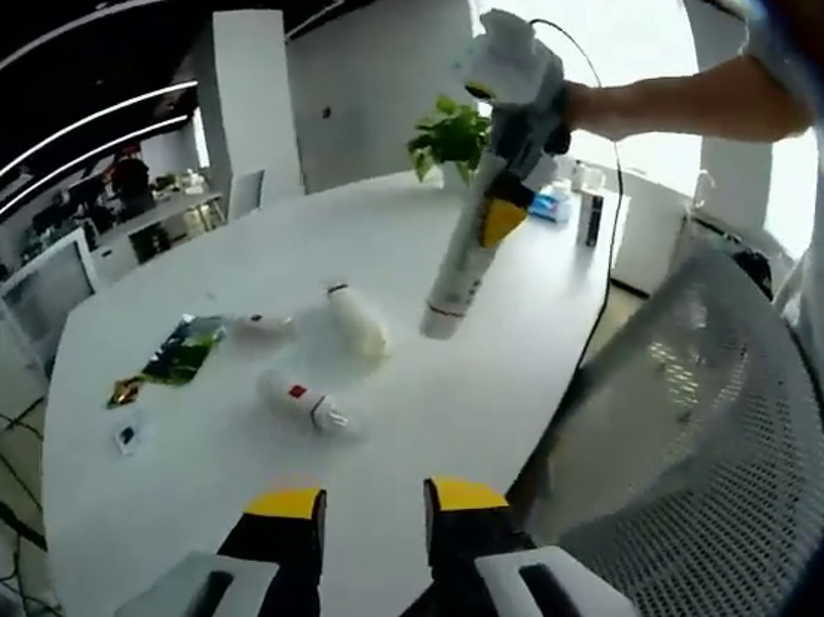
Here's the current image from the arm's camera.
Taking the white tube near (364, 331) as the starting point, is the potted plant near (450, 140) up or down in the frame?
Up.
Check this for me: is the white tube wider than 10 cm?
No.
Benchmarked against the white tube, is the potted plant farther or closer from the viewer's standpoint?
Farther.
